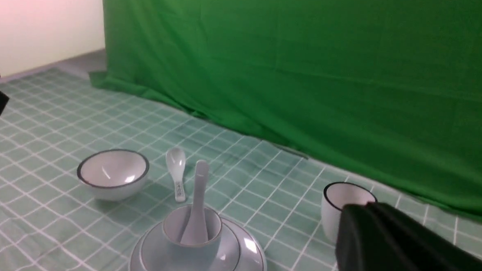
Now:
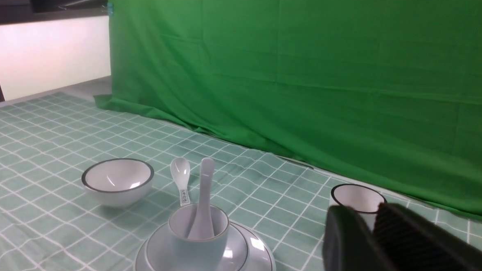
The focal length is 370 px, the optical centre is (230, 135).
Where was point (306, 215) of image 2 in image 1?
[299, 209]
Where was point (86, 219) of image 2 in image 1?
[81, 212]
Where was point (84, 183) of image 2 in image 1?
[80, 177]
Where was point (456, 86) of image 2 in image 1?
[456, 84]
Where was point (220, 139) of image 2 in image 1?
[216, 124]
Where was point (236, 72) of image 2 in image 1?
[233, 58]
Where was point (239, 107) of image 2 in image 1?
[235, 93]
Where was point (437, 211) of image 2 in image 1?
[427, 207]
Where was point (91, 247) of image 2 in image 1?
[87, 243]
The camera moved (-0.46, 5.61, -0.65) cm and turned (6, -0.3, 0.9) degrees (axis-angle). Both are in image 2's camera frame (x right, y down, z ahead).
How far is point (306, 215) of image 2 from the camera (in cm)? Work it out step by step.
Same point in image 1: (299, 209)
Lens distortion: small
Corrected for the turn = (299, 209) rotated by (-6, 0.3, -0.9) degrees = (304, 249)
Parallax in y = 249 - 215 = 34 px
Pixels from centre = 249 - 135 = 114 px
Depth = (focal length · move down - pixels from centre · move ahead) / parallax = (370 · 5.61 - 114 · (-0.65)) / 34 = (2075.7 - (-74.1)) / 34 = 2149.8 / 34 = 63.2 cm
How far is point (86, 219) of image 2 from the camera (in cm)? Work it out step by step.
Same point in image 1: (81, 212)
Lens distortion: small
Corrected for the turn = (81, 212) rotated by (-6, 0.3, -0.9) degrees = (81, 256)
Parallax in y = 256 - 219 = 37 px
Pixels from centre = 256 - 135 = 121 px
Depth = (focal length · move down - pixels from centre · move ahead) / parallax = (370 · 5.61 - 121 · (-0.65)) / 37 = (2075.7 - (-78.65)) / 37 = 2154.35 / 37 = 58.2 cm
